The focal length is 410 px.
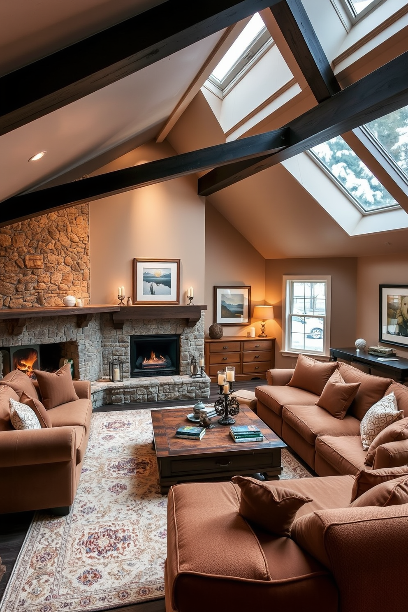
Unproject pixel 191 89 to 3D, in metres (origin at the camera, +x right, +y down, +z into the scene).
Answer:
(-0.14, -2.44, 4.55)

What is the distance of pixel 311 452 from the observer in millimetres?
3721

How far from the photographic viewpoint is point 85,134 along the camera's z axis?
3650mm

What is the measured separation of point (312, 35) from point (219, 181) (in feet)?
8.25

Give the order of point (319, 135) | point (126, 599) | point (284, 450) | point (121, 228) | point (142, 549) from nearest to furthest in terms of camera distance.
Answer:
point (126, 599)
point (142, 549)
point (319, 135)
point (284, 450)
point (121, 228)

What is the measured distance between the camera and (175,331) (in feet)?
21.2

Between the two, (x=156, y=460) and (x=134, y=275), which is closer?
(x=156, y=460)

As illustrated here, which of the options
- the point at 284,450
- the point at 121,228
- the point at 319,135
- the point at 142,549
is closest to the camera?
the point at 142,549

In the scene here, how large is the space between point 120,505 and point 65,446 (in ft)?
2.36

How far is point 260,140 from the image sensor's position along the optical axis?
4004mm

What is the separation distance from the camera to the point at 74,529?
297cm

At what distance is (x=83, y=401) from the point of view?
440 cm

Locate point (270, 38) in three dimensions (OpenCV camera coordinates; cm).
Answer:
(67, -268, 405)

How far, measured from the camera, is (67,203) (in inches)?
154

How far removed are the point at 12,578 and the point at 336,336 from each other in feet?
18.8

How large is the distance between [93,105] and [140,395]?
13.6ft

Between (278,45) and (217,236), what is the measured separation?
4.27 meters

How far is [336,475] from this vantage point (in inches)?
123

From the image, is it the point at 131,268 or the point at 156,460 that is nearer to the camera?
the point at 156,460

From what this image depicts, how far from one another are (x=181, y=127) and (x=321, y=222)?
95.6 inches

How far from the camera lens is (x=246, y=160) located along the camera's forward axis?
4832mm

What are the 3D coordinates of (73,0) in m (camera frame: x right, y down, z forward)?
(-0.54, -1.27, 1.69)

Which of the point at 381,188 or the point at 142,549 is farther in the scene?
the point at 381,188
